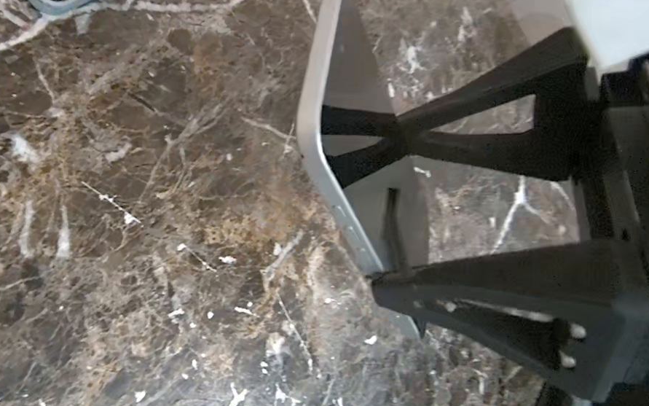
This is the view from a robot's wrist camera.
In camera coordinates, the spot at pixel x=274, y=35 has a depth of 12.9 inches.
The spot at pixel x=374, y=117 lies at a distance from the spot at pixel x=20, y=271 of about 6.3 inches.
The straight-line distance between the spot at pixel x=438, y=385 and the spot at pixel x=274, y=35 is 9.7 inches.
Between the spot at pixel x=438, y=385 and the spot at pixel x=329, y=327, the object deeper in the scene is the spot at pixel x=438, y=385.
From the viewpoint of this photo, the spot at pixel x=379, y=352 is 13.0 inches away.
